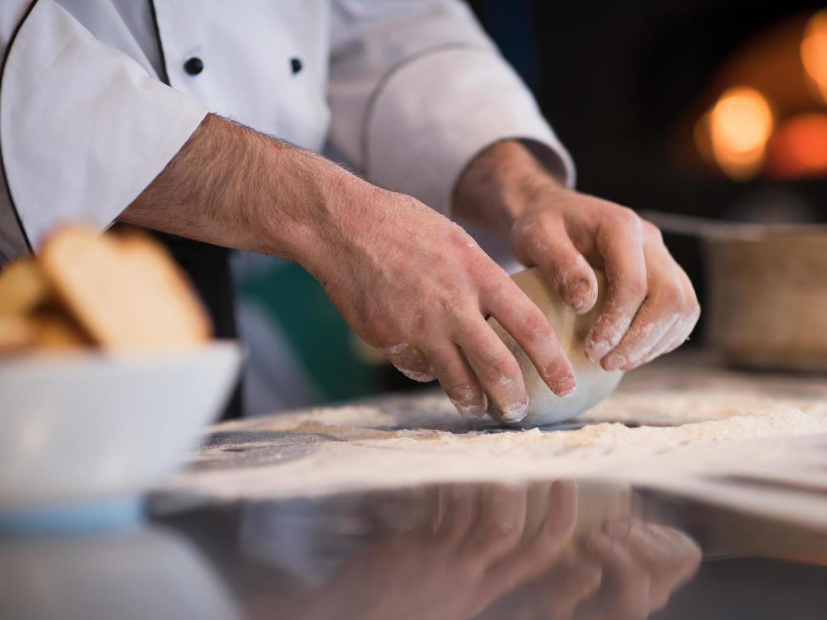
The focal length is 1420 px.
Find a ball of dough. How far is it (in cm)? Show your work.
Position in the image: (573, 347)
Edge pixels: (539, 269), (567, 418)
Span in the image = √((567 - 539)² + (418 - 269)²) = 152 px
True span ≈ 9.3 cm
Distance = focal length · true span / span in the image = 1420 · 9.3 / 152 = 86.9 cm
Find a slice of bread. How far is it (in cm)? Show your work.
Position in the image: (123, 289)
Edge pixels: (43, 243), (206, 339)
Span in the image = √((206 - 43)² + (339 - 243)²) = 189 px
True span ≈ 7.3 cm
Distance = focal length · true span / span in the image = 1420 · 7.3 / 189 = 54.8 cm
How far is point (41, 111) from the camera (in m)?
0.78
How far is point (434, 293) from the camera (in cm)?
79.1
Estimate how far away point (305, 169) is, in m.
0.81
